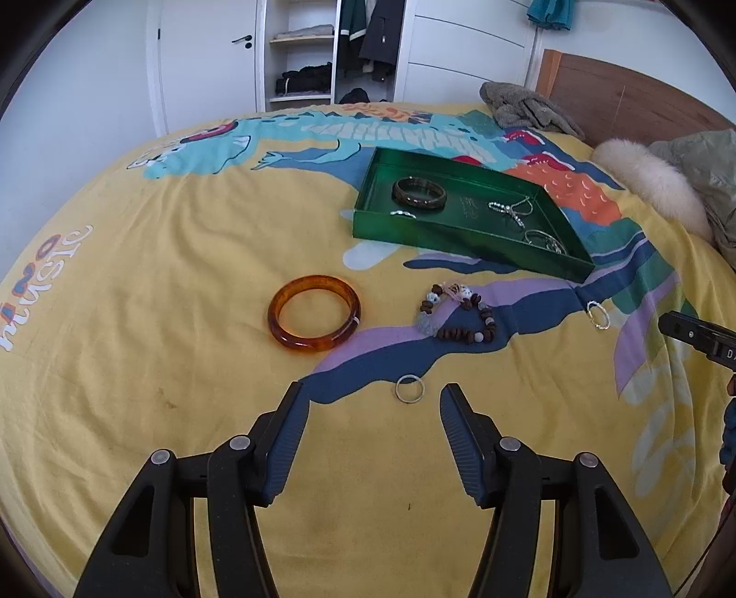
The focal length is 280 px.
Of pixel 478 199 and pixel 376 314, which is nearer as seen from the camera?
pixel 376 314

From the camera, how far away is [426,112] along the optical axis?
0.856 metres

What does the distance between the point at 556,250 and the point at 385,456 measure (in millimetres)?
314

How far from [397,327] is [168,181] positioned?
48.8cm

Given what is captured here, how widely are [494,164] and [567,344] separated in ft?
1.392

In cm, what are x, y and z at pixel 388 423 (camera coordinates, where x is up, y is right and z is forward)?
(-7.4, 1.0, 17.9)

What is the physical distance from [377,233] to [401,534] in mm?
266

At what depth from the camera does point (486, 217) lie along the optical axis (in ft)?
1.158

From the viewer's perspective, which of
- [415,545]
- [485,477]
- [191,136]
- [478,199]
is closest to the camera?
[485,477]

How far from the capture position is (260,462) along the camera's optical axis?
0.067 metres

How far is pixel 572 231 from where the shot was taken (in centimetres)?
32.1

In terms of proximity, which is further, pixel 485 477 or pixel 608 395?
pixel 608 395

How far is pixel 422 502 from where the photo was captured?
14.6 cm

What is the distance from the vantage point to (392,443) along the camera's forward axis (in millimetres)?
171

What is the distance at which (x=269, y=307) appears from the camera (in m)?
0.222

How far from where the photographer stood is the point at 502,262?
11.59 inches

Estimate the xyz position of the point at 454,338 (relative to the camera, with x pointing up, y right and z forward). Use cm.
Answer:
(-2.0, 6.3, 21.8)
